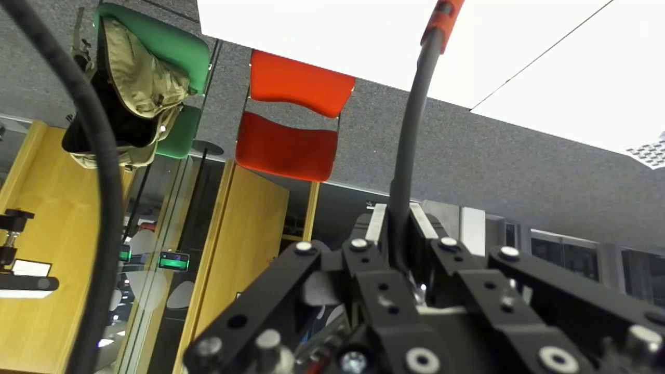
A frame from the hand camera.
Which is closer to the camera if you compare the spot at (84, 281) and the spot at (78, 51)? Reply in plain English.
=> When the spot at (84, 281) and the spot at (78, 51) are compared by distance to the camera, the closer is the spot at (78, 51).
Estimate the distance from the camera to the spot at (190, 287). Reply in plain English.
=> Measured from the camera, the spot at (190, 287) is 3.61 m away.
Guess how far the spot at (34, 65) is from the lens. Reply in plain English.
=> The spot at (34, 65) appears at a camera distance of 2.62 m.
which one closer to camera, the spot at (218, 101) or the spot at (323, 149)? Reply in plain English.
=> Between the spot at (218, 101) and the spot at (323, 149), the lens is nearest to the spot at (323, 149).
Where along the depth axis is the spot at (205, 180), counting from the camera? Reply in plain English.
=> The depth of the spot at (205, 180) is 3.97 m.
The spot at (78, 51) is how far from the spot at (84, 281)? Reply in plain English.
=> Straight-line distance, the spot at (84, 281) to the spot at (78, 51): 2.73 m.
